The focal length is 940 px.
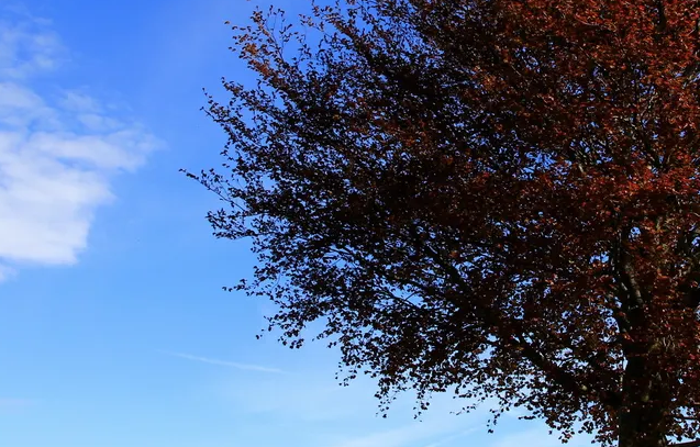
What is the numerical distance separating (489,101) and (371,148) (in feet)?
8.45

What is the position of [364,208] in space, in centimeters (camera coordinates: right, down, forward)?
(29, -30, 1781)

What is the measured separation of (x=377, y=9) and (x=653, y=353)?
30.4ft

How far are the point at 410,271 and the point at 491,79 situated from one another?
4.50m

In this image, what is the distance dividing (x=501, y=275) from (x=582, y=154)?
2590 mm

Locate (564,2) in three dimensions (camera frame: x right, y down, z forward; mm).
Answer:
(3526, -3644, 15014)

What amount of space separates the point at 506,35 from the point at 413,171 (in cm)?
305

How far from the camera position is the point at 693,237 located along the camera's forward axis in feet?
53.1

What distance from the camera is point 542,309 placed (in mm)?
15590

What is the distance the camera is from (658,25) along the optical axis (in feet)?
53.8

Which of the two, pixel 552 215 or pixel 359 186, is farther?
pixel 359 186

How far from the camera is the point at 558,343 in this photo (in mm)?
16445

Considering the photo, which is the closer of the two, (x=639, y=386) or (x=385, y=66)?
(x=639, y=386)

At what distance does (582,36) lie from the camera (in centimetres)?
1540

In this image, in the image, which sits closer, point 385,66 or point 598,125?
point 598,125

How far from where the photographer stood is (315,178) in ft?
62.3

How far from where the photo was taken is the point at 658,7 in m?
16.5

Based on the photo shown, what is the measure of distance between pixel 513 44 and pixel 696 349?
625 centimetres

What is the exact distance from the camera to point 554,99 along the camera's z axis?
14.9 m

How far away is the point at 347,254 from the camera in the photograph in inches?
750

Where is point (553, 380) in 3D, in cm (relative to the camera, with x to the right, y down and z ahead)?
(379, 292, 1743)
